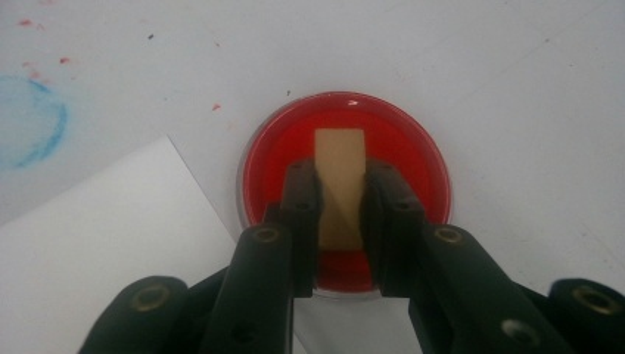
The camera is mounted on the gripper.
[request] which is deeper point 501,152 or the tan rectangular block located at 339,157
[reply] Point 501,152
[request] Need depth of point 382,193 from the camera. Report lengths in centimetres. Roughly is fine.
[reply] 8 cm
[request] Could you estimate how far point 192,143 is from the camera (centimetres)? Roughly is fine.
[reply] 13 cm
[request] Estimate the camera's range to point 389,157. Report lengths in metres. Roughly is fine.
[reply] 0.12 m
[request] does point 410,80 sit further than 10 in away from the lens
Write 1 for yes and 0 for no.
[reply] 0
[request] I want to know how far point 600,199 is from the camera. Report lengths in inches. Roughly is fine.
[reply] 5 in
